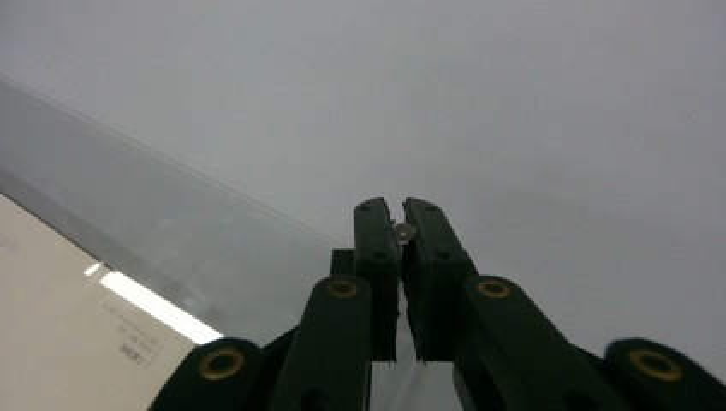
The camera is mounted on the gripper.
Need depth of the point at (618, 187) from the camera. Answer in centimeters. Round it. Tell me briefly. Somewhere near 15 centimetres.
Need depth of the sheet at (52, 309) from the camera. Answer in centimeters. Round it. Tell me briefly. Somewhere near 16 centimetres.
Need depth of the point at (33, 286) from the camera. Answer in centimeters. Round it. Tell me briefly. Somewhere near 16 centimetres.
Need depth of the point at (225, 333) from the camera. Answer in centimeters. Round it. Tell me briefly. Somewhere near 15 centimetres.
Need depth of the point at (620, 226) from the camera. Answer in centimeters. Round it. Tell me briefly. Somewhere near 15 centimetres.
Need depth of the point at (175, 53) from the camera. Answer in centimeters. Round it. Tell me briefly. Somewhere near 20 centimetres.
